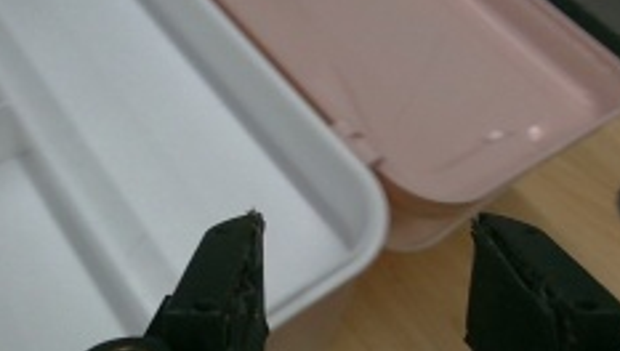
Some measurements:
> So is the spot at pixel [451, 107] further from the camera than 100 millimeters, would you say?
yes
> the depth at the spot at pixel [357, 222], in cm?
approx. 19.1 centimeters
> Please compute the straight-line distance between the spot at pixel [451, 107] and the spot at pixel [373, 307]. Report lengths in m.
approx. 0.108 meters
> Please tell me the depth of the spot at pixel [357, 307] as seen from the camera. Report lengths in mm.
approx. 295 millimeters
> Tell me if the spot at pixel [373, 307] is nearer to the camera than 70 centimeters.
yes
